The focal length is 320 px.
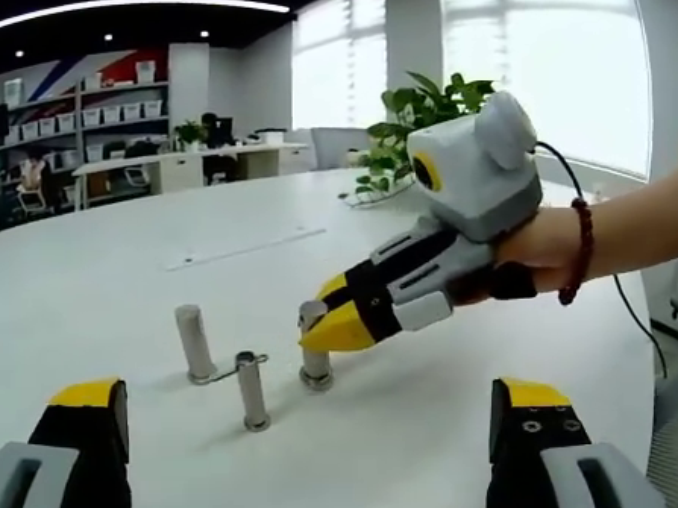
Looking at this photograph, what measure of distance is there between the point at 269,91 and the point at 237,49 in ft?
4.682

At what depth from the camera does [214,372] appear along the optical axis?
0.235 metres

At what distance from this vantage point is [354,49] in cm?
322.3

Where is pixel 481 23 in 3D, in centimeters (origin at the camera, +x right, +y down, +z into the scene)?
(124.6, -185.6, 194.7)

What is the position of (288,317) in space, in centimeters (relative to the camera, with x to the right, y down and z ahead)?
(-5.1, 6.6, 32.5)

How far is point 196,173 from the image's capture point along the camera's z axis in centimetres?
265.3

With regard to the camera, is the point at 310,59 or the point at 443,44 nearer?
the point at 443,44

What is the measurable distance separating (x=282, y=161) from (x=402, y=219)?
2993 mm

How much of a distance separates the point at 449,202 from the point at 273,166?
11.475 feet

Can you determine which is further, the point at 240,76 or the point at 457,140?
the point at 240,76

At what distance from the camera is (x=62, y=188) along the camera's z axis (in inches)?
130.46

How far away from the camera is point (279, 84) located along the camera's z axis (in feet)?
14.639

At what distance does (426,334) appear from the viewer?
30.5 centimetres

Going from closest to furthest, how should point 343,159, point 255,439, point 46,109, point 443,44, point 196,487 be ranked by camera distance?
point 196,487 → point 255,439 → point 343,159 → point 443,44 → point 46,109

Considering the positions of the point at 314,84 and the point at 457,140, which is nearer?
the point at 457,140

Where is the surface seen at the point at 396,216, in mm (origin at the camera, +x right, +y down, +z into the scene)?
(129, -83, 701)

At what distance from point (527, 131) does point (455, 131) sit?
1.63 inches

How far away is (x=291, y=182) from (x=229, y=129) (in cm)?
305.8

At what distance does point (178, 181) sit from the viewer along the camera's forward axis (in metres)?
2.576

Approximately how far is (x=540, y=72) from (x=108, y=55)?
5.818 meters

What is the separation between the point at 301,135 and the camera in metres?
4.125

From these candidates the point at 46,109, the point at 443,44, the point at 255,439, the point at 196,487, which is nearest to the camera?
the point at 196,487

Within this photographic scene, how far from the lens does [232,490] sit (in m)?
0.144
